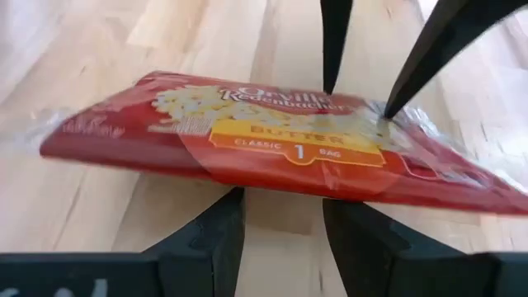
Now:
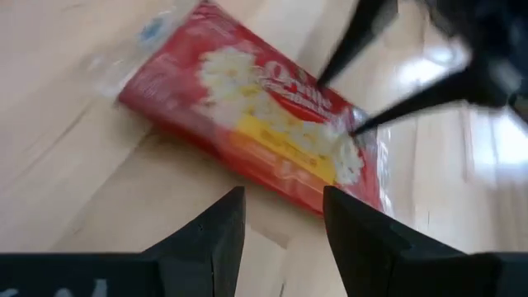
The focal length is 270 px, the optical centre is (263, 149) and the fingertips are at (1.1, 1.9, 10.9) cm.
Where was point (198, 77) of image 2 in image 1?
[151, 108]
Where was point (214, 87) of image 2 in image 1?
[174, 110]
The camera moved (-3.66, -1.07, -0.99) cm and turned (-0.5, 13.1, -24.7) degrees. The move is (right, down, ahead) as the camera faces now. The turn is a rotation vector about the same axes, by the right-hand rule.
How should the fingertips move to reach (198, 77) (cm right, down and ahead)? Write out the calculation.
Same point in image 1: (151, 108)
Lens distortion: small
Corrected for the turn = (151, 108) rotated by (0.5, -13.1, 24.7) degrees = (105, 38)
Disparity in x = 105 - 198 = -93 px
Pixels from centre = 105 - 263 = -158 px
Depth = (focal length * move right - pixels from centre * move ahead) / disparity = (270 * (-3.66) - (-158) * (-0.99)) / (-93) = (-988.2 - 156.42) / (-93) = -1144.62 / (-93) = 12.3 cm
Right of the camera = (x - centre x) * depth / focal length = (198 - 263) * 12.3 / 270 = -3.0 cm
Down from the camera = (y - centre y) * depth / focal length = (77 - 149) * 12.3 / 270 = -3.3 cm
From the fingertips = (right, down, depth) - fingertips = (-3.0, -3.3, 12.3) - (1.1, 1.9, 10.9) = (-4.1, -5.2, 1.4) cm
If I closed now, would that point be between the fingertips? no
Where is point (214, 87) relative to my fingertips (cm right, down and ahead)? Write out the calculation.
Same point in image 1: (174, 110)
Lens distortion: small
Corrected for the turn = (174, 110) rotated by (0.5, -13.1, 24.7) degrees = (129, 53)
Disparity in x = 129 - 214 = -85 px
Pixels from centre = 129 - 263 = -134 px
Depth = (focal length * move right - pixels from centre * move ahead) / disparity = (270 * (-3.66) - (-134) * (-0.99)) / (-85) = (-988.2 - 132.66) / (-85) = -1120.86 / (-85) = 13.2 cm
Right of the camera = (x - centre x) * depth / focal length = (214 - 263) * 13.2 / 270 = -2.4 cm
Down from the camera = (y - centre y) * depth / focal length = (87 - 149) * 13.2 / 270 = -3.0 cm
From the fingertips = (right, down, depth) - fingertips = (-2.4, -3.0, 13.2) - (1.1, 1.9, 10.9) = (-3.5, -4.9, 2.3) cm
If I closed now, would that point be between the fingertips? no
